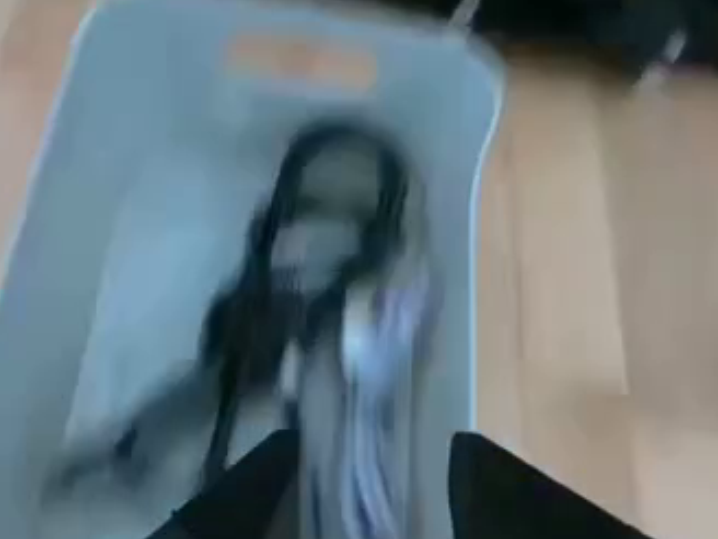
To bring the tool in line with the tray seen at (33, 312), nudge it left.
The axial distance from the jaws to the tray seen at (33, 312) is 10 cm.
